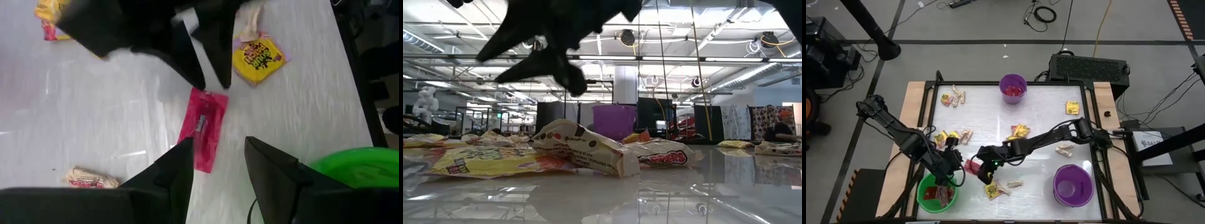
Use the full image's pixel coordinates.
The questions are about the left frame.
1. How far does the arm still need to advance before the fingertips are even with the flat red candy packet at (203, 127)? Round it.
17 centimeters
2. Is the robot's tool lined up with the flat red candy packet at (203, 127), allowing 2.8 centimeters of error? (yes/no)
no
